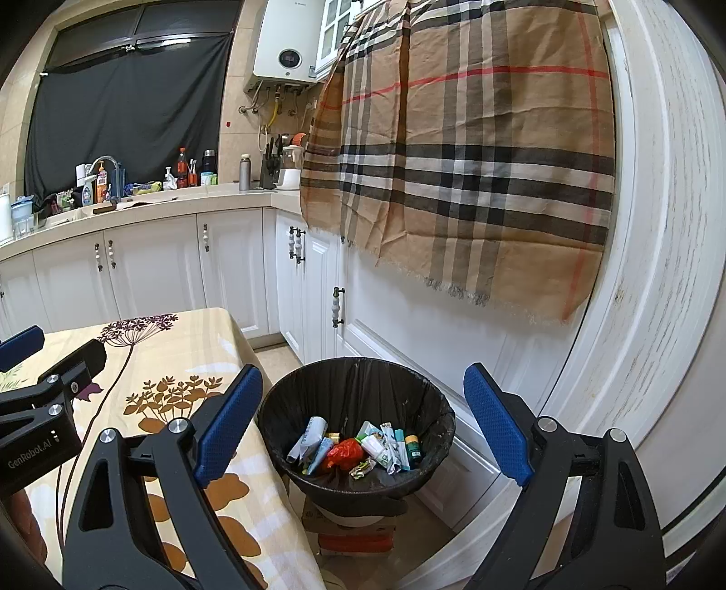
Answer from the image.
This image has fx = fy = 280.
### Report the depth value at pixel column 222, row 283. Report lengths in m.
1.135 m

### Report the depth value at pixel column 487, row 120. Report lengths in m.
0.273 m

### Report the depth value at pixel column 435, row 306. Report lengths in m.
0.482 m

### Report the depth value at pixel column 581, row 154. Report lengths in m.
0.204 m

### Report the depth value at pixel column 256, row 96. Report lengths in m.
1.249 m

